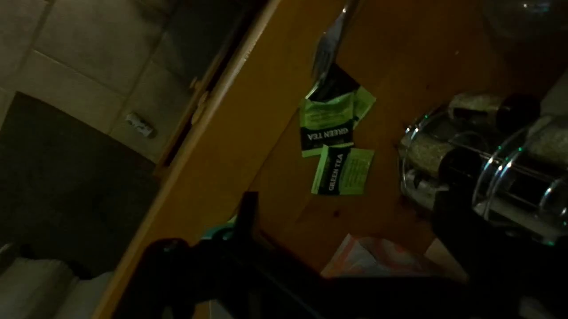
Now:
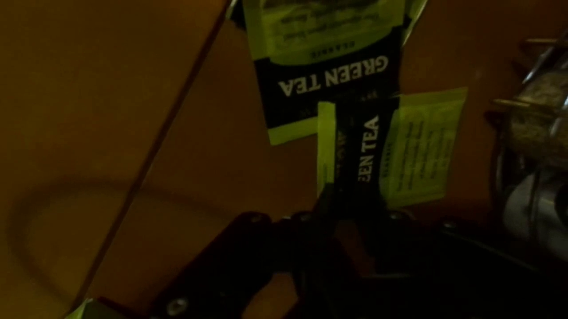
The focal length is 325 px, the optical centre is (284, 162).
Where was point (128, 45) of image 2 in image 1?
[267, 119]
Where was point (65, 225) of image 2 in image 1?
[236, 181]
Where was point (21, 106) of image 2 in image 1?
[232, 139]
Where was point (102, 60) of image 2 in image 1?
[258, 124]
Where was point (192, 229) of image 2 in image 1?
[279, 185]
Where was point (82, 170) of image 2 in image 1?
[245, 161]
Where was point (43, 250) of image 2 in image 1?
[226, 191]
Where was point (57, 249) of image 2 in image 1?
[231, 191]
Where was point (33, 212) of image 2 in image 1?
[226, 176]
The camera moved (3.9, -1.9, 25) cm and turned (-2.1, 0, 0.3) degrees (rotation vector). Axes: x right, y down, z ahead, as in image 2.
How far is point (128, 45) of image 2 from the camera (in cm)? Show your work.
Same point in image 1: (267, 119)
Lens distortion: small
With the camera's turn undone = (267, 119) rotated by (2.1, 0, -0.3) degrees = (267, 107)
Parallax in x = 267 - 128 = 139 px
Pixels from centre = 267 - 284 = -17 px
Depth = (focal length · move right - pixels from centre · move ahead) / parallax = (325 · 3.9 - (-17) · 25) / 139 = (1267.5 - (-425)) / 139 = 1692.5 / 139 = 12.2 cm
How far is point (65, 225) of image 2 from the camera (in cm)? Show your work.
Same point in image 1: (236, 181)
Lens distortion: small
With the camera's turn undone = (236, 181) rotated by (2.1, 0, -0.3) degrees = (236, 169)
Parallax in x = 236 - 65 = 171 px
Pixels from centre = 236 - 284 = -48 px
Depth = (focal length · move right - pixels from centre · move ahead) / parallax = (325 · 3.9 - (-48) · 25) / 171 = (1267.5 - (-1200)) / 171 = 2467.5 / 171 = 14.4 cm
